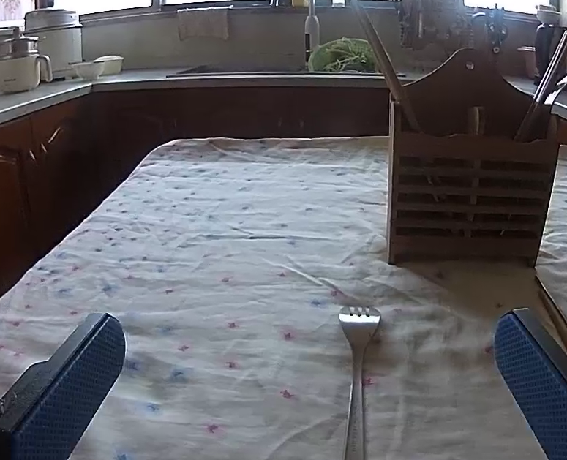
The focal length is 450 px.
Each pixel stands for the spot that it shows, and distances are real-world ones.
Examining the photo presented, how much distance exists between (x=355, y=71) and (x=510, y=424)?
1499 mm

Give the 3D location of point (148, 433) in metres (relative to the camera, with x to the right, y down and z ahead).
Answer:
(-0.072, 0.110, 0.218)

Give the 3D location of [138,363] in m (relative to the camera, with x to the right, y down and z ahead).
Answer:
(-0.092, 0.086, 0.271)

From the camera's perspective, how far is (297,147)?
700 mm

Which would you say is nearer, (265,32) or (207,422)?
(207,422)

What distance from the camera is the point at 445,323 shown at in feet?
0.99

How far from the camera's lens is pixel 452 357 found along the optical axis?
0.27m

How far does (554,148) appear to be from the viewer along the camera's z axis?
0.32 meters

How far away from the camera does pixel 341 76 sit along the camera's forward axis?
1.35 m

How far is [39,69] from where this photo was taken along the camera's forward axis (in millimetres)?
1376

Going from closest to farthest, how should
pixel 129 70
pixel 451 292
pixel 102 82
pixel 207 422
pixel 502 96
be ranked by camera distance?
1. pixel 207 422
2. pixel 451 292
3. pixel 502 96
4. pixel 102 82
5. pixel 129 70

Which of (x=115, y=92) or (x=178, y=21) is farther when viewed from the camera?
(x=178, y=21)

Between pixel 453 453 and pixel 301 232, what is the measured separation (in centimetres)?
27.7

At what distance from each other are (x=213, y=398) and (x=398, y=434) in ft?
0.34

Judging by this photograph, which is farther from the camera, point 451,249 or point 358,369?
point 451,249

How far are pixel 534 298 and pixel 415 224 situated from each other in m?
0.12

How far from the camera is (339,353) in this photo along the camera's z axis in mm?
281

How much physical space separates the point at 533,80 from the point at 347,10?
0.83 metres

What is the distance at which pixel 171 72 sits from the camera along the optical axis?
64.09 inches

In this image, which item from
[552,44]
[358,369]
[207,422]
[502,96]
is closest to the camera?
[207,422]

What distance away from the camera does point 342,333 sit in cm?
29.9

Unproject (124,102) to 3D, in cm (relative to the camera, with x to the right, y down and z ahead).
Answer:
(-55.1, -42.7, 143.8)

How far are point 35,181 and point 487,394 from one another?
4.206ft
